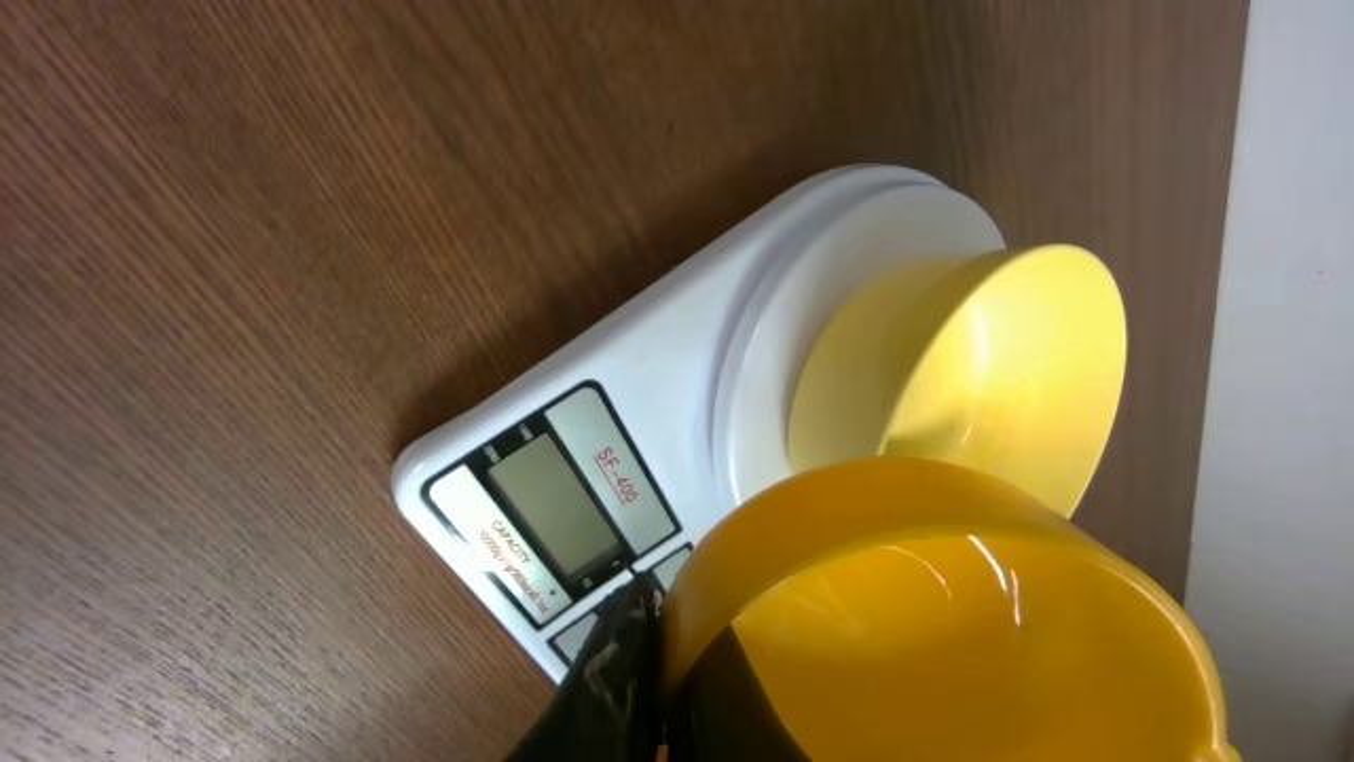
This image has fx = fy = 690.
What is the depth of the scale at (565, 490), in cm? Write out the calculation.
Physical size ≈ 19.2 cm
Edge pixels: (464, 581), (923, 176)
Apparent size = √((923 − 464)² + (581 − 176)²) = 612 px
Distance = focal length × physical size ÷ apparent size = 690 × 19.2 ÷ 612 = 21.6 cm
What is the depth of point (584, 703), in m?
0.06
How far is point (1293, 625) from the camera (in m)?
0.59
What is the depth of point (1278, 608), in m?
0.59
